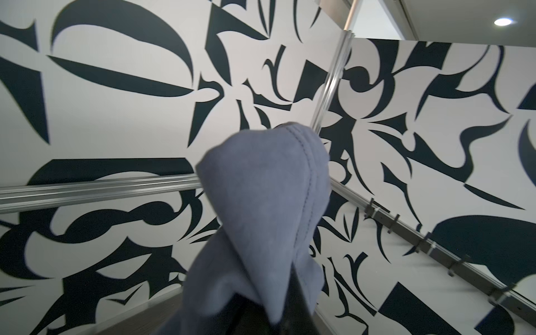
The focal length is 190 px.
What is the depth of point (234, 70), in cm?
48.7
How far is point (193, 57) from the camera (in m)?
0.415
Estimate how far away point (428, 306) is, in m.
0.532
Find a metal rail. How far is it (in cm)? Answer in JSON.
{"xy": [53, 193], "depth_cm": 34.4}
